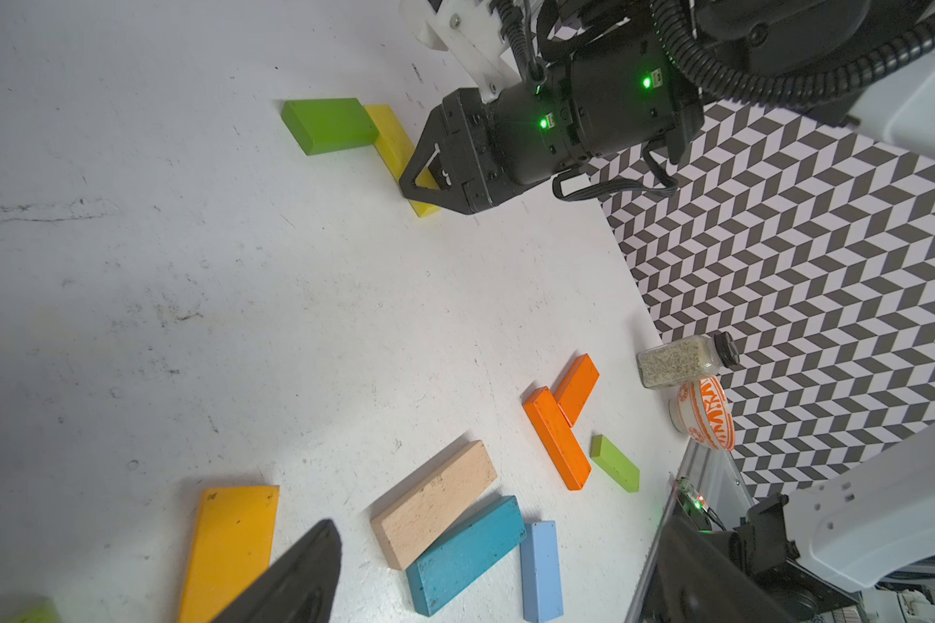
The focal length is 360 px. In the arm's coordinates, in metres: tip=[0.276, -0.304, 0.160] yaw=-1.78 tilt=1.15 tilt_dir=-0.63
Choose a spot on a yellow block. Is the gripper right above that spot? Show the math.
Yellow block: at (230, 554)
Spot straight below the gripper: (303, 531)
Gap right in the picture ≈ -0.033 m
Gap up in the picture ≈ -0.009 m
Picture right, in the arm's axes = (cos(yaw), sin(yaw)) = (cos(-1.78), sin(-1.78)) = (-0.208, -0.978)
Picture up, in the arm's axes = (-sin(yaw), cos(yaw)) = (0.978, -0.208)
Move = gap right × picture right + gap up × picture up = -0.033 × (-0.208, -0.978) + (-0.009) × (0.978, -0.208) = (-0.002, 0.034) m
Goal = tip + move = (0.276, -0.304) + (-0.002, 0.034) = (0.274, -0.270) m
Distance to move = √((-0.002)² + 0.034²) = 0.034 m
Lined up (within 0.02 m)? 0.034 ≥ 0.02, so no
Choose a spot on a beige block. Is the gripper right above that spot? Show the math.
Beige block: at (408, 525)
Spot straight below the gripper: (303, 531)
Gap right in the picture ≈ 0.056 m
Gap up in the picture ≈ 0.003 m
Picture right, in the arm's axes = (cos(yaw), sin(yaw)) = (cos(-1.78), sin(-1.78)) = (-0.208, -0.978)
Picture up, in the arm's axes = (-sin(yaw), cos(yaw)) = (0.978, -0.208)
Move = gap right × picture right + gap up × picture up = 0.056 × (-0.208, -0.978) + 0.003 × (0.978, -0.208) = (-0.009, -0.055) m
Goal = tip + move = (0.276, -0.304) + (-0.009, -0.055) = (0.267, -0.359) m
Distance to move = √((-0.009)² + (-0.055)²) = 0.056 m
Lined up (within 0.02 m)? 0.056 ≥ 0.02, so no
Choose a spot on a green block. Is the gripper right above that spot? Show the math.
Green block: at (330, 124)
Spot straight below the gripper: (303, 531)
Gap right in the picture ≈ -0.045 m (measured in the arm's xy plane; from this camera angle, the point appears right of the landing spot)
Gap up in the picture ≈ 0.238 m
Picture right, in the arm's axes = (cos(yaw), sin(yaw)) = (cos(-1.78), sin(-1.78)) = (-0.208, -0.978)
Picture up, in the arm's axes = (-sin(yaw), cos(yaw)) = (0.978, -0.208)
Move = gap right × picture right + gap up × picture up = -0.045 × (-0.208, -0.978) + 0.238 × (0.978, -0.208) = (0.242, -0.005) m
Goal = tip + move = (0.276, -0.304) + (0.242, -0.005) = (0.518, -0.309) m
Distance to move = √(0.242² + (-0.005)²) = 0.242 m
Lined up (within 0.02 m)? 0.242 ≥ 0.02, so no
